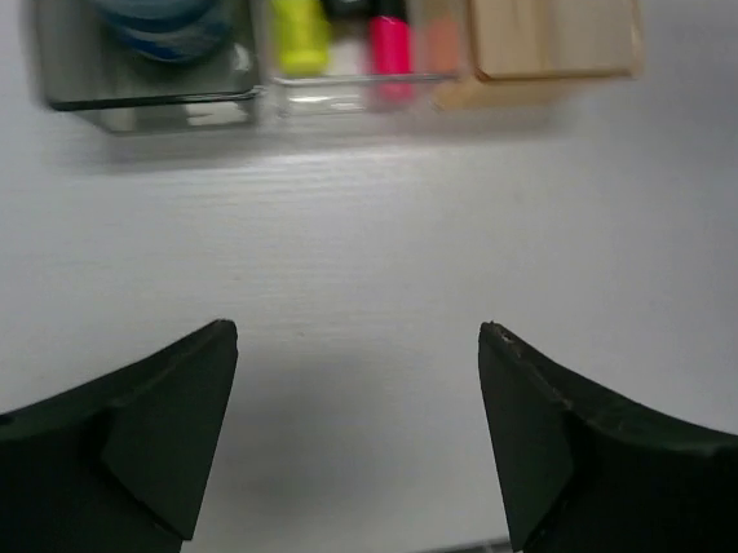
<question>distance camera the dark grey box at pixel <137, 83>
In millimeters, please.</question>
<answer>241 mm.</answer>
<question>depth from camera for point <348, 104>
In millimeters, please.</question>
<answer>261 mm.</answer>
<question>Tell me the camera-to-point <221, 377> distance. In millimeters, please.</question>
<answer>137 mm.</answer>
